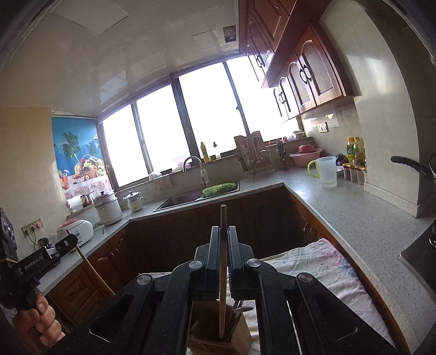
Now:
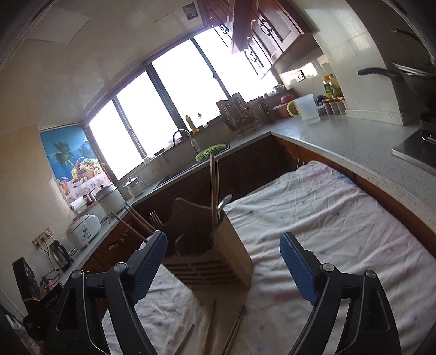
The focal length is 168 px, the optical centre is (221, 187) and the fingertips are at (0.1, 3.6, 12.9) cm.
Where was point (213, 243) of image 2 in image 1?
[230, 341]
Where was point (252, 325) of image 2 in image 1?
out of view
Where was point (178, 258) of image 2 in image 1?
[191, 338]
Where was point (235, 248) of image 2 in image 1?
[244, 340]
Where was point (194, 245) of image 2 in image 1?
[209, 333]
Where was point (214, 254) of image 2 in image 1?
[228, 346]
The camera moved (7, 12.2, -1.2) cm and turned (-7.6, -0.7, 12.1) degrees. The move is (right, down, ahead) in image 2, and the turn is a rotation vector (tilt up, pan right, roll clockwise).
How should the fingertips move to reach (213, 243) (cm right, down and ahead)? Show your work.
In image 1: (230, 341)
Lens distortion: too large to triangulate
Depth by eye: about 20.5 cm
Right of the camera: about -1.0 cm
Down from the camera: about 7.2 cm
Offset = (right, down, depth) - fingertips = (-1.0, 7.2, 20.5) - (0.1, 3.6, 12.9) = (-1.1, 3.6, 7.6) cm
Between the fingers? no
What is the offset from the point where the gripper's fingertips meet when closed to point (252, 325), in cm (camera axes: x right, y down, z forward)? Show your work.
In image 1: out of view, so can't triangulate
Depth by eye: about 17.7 cm
Right of the camera: about 4.4 cm
Down from the camera: about 19.8 cm
Offset = (right, down, depth) - fingertips = (4.4, 19.8, 17.7) - (0.1, 3.6, 12.9) = (4.3, 16.2, 4.8) cm
Between the fingers? no
